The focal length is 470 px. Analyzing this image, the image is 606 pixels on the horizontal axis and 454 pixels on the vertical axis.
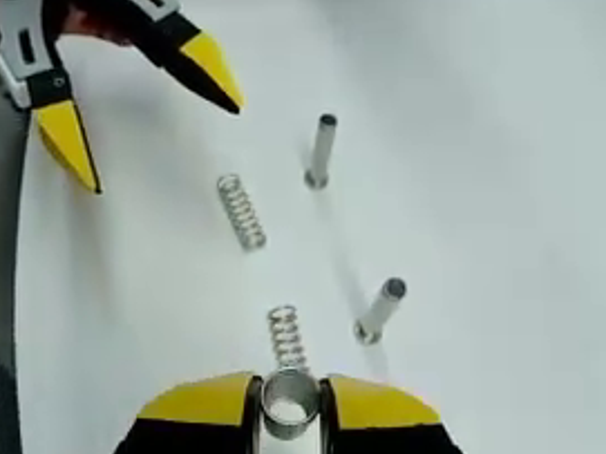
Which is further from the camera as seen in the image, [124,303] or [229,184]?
[229,184]

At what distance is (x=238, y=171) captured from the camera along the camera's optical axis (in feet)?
1.072

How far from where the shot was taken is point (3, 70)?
201 millimetres

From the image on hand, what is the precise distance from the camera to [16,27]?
204 mm

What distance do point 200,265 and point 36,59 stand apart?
152 mm

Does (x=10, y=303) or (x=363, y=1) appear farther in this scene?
(x=363, y=1)

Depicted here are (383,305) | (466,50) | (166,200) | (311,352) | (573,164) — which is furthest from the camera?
(466,50)

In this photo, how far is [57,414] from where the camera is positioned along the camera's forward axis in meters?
0.219

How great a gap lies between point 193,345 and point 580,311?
0.258m

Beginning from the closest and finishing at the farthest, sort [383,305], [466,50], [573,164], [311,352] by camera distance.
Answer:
[383,305], [311,352], [573,164], [466,50]

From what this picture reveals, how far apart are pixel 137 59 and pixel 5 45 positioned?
0.629 feet

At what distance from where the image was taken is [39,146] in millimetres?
317

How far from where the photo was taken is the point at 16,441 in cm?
23.2

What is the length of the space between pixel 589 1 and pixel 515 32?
0.273 m

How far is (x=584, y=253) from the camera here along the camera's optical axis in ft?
1.050

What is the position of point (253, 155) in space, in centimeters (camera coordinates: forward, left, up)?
(33.6, 3.5, 5.1)

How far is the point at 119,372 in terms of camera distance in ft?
0.785

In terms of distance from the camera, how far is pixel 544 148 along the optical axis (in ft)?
1.245

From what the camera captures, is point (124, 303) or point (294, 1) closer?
point (124, 303)

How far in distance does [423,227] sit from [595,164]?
0.207 m

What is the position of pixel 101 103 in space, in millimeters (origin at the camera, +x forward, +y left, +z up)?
(349, 163, 97)

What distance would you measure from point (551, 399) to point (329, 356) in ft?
0.474

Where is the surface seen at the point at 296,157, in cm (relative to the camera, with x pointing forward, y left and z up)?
(33.9, 0.5, 5.0)
